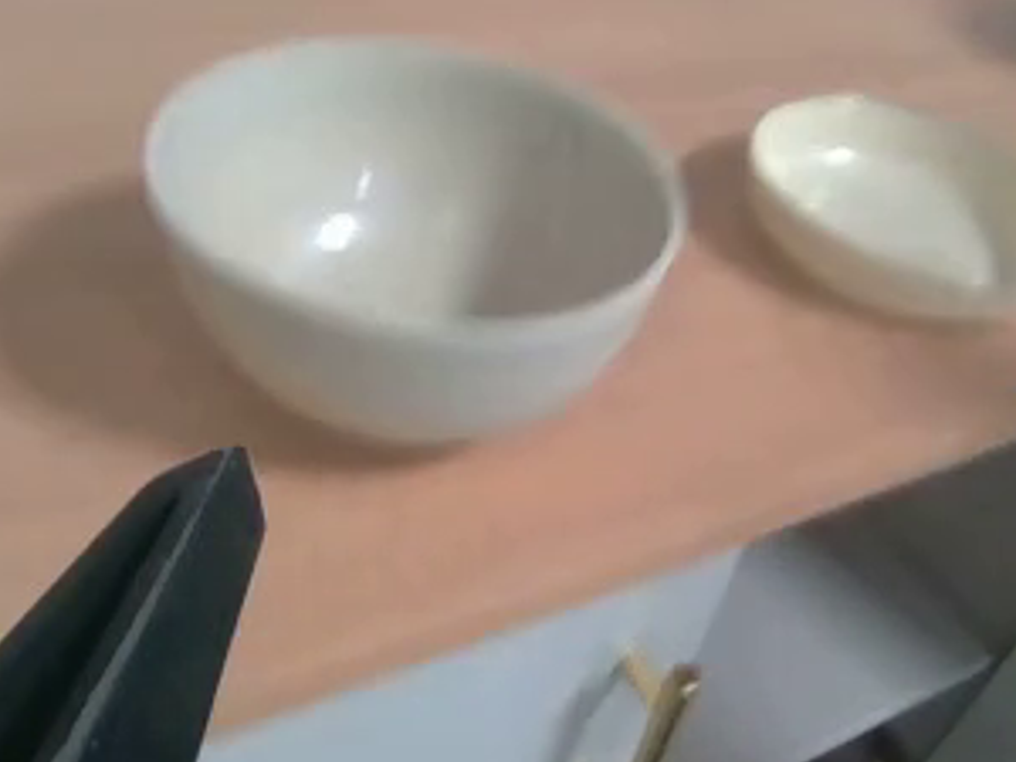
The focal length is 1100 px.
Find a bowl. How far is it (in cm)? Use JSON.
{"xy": [414, 208], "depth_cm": 36.3}
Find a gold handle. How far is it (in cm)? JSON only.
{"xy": [665, 689], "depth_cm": 40.5}
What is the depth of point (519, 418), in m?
0.298
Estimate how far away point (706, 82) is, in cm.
57.2
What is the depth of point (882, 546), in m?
0.882
